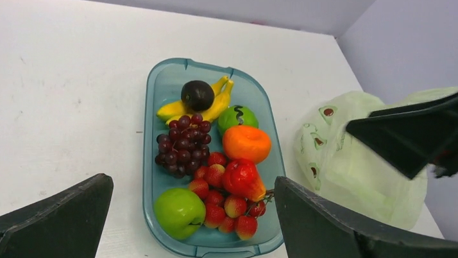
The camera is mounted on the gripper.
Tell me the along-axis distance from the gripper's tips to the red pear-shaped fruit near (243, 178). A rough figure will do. Approx. 16cm.
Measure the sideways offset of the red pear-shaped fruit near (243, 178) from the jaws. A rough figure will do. It's 7cm to the right.
